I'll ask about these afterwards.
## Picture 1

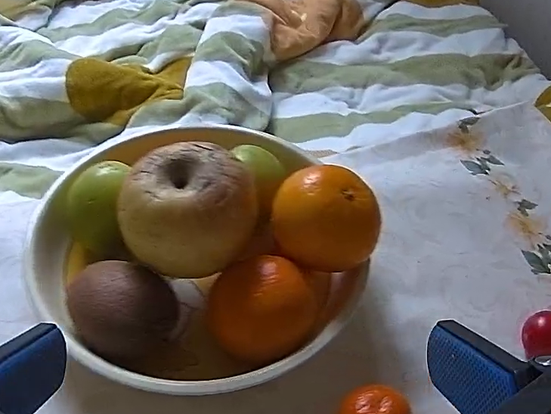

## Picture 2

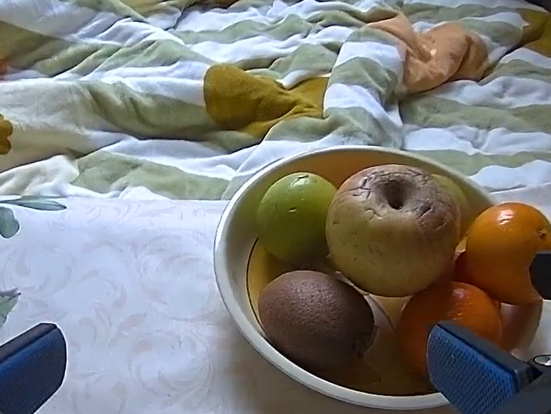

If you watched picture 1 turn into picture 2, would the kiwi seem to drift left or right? Right
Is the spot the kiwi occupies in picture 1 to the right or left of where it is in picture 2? Left
